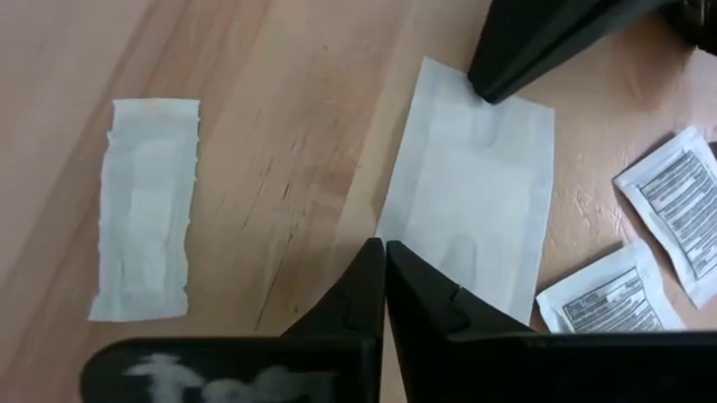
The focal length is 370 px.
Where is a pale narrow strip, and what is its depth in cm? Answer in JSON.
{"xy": [146, 207], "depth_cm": 10.4}
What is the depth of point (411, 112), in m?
0.13
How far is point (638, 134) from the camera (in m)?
0.15
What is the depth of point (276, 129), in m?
0.12
